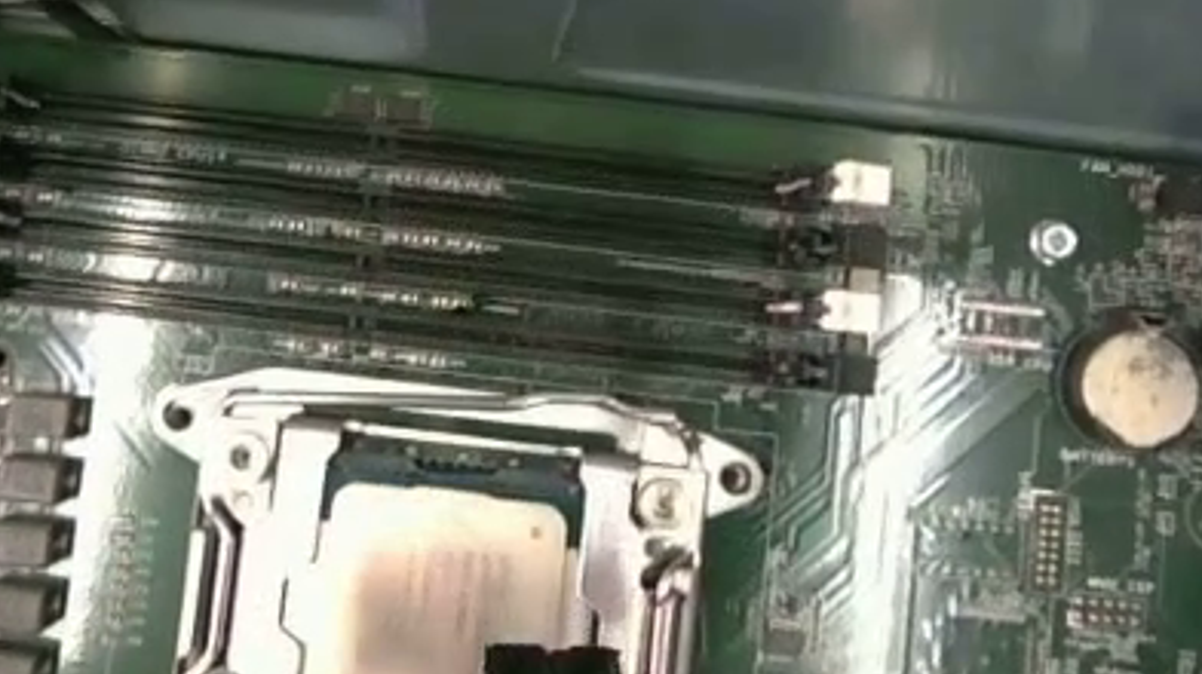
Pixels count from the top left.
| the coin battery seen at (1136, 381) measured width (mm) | 23 |
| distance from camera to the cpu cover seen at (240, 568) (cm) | 19.7 |
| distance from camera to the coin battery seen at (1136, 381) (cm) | 20.3 |
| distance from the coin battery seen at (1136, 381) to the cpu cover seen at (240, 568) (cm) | 15.2 |
